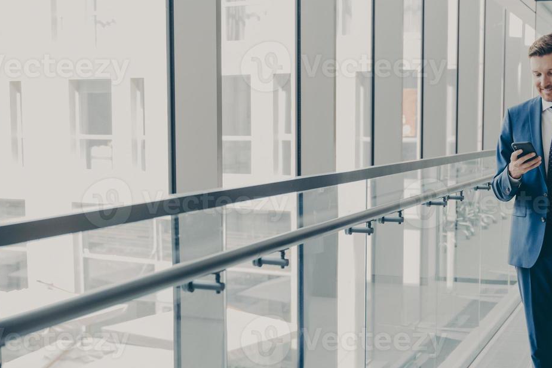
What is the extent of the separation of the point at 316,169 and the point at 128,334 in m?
3.35

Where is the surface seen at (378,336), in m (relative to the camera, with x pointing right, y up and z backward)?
(0.45, -0.67, -3.60)

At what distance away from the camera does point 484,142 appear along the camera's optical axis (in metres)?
9.81

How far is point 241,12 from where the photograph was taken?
15.1ft

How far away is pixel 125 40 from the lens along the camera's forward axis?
3540 mm

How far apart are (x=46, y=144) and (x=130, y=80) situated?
0.61 m

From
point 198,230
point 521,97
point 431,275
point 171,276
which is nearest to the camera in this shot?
point 171,276

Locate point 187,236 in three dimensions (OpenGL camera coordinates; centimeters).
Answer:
(-25, -15, -236)

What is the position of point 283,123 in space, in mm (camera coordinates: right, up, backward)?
(46, 362, -4989)

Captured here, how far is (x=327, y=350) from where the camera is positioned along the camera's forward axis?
9.89 feet

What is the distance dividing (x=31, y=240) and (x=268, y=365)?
3.48ft

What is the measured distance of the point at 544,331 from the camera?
139 inches

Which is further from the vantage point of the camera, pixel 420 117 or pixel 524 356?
pixel 420 117

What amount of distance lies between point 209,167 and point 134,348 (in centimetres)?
191

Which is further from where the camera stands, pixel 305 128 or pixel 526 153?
pixel 305 128

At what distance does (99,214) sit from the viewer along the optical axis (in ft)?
6.41

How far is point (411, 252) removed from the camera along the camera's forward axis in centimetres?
442

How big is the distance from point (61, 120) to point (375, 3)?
348 cm

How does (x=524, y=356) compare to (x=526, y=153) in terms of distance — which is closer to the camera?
(x=526, y=153)

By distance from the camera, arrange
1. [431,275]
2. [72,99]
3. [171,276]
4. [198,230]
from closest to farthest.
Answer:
1. [171,276]
2. [198,230]
3. [72,99]
4. [431,275]

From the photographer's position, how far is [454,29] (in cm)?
846

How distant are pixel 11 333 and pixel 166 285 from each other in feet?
1.77

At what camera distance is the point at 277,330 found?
2.64 meters
